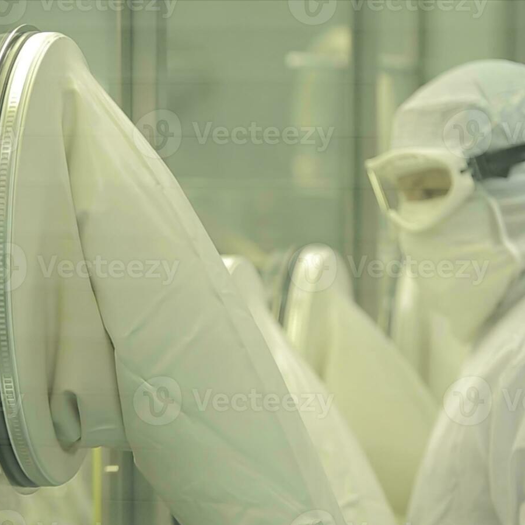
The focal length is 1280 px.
the white face mask at 460,260 width estimate:
15 centimetres.
point-to-point distance the white hood at 503,125–the white face mask at 460,260:
16 centimetres.
the white hood at 503,125 range from camera:
137 centimetres.
